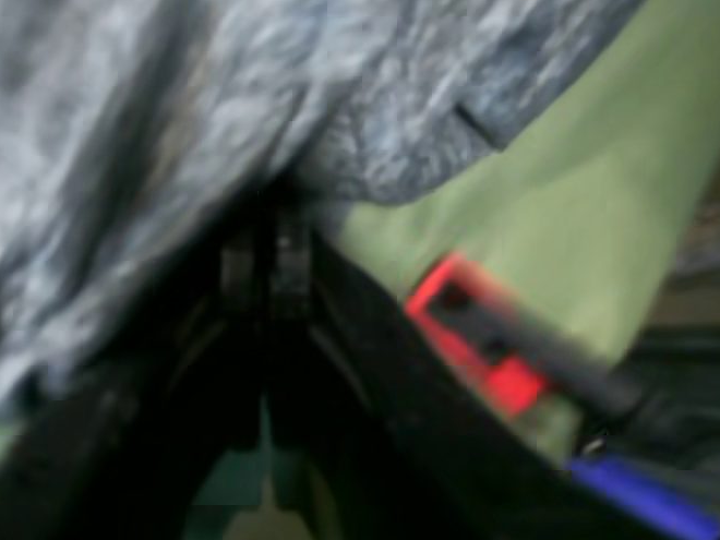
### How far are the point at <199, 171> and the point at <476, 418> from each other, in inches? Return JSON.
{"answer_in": 2.3}

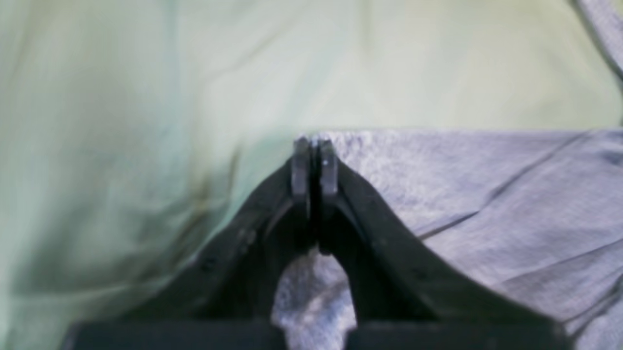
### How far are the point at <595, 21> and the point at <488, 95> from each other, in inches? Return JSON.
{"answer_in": 7.1}

